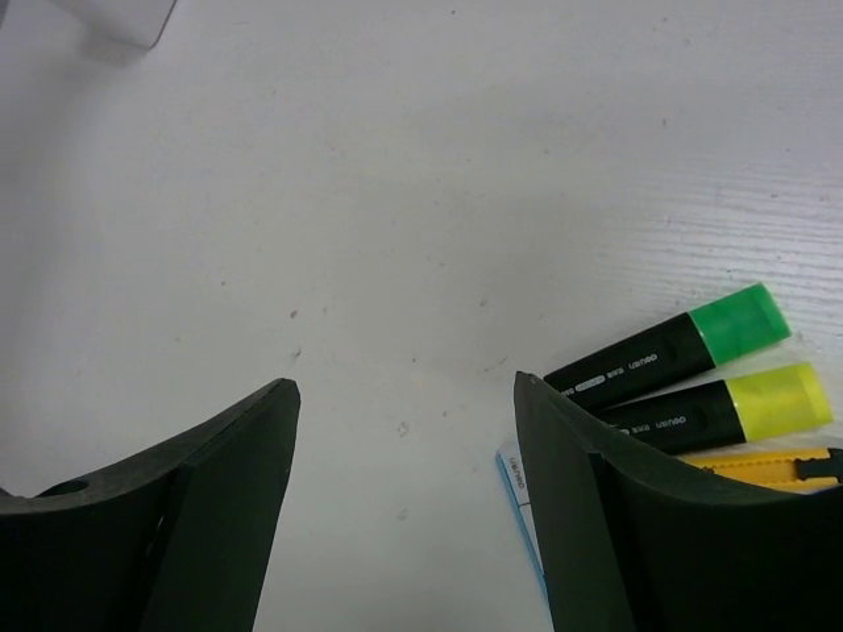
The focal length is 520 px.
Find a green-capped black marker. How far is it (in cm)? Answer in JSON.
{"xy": [742, 323], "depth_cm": 22.0}
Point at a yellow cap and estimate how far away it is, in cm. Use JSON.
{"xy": [783, 400], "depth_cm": 20.8}
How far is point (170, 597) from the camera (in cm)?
7.5
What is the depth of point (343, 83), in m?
0.357
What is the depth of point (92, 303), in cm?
43.1
